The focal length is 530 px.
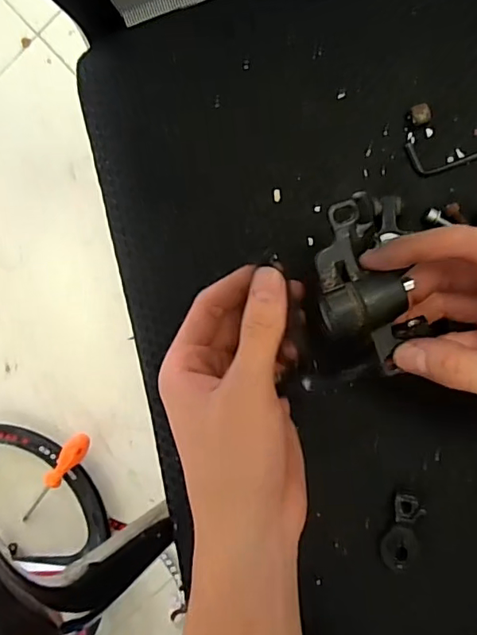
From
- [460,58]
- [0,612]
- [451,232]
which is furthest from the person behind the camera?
[460,58]

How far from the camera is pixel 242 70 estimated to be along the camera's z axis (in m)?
0.340

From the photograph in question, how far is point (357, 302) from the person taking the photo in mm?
242

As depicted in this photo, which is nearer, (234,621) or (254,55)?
(234,621)

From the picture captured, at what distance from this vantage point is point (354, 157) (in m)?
0.332

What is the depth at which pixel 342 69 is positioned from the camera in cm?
33.2

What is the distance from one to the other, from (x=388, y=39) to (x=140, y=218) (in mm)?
203

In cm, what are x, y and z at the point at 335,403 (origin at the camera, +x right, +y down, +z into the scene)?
(6.0, 5.3, 33.5)

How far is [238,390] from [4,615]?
4.56 inches

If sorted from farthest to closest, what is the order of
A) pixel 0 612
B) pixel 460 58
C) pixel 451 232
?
pixel 460 58
pixel 451 232
pixel 0 612

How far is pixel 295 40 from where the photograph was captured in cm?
33.3

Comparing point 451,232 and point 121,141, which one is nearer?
point 451,232

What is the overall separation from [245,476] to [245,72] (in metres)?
0.255

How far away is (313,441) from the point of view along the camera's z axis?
0.337m

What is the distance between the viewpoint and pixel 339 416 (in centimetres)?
33.4

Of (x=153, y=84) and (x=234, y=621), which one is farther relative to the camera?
(x=153, y=84)

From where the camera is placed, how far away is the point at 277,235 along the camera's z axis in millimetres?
339

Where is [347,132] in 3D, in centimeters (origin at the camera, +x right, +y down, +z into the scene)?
(7.2, -12.1, 33.3)

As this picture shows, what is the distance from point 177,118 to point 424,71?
0.542ft

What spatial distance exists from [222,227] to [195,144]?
0.197 ft

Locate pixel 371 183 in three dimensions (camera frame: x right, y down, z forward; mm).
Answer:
(86, -87, 332)

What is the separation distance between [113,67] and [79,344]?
1.977 ft

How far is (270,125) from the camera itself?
33.6 cm
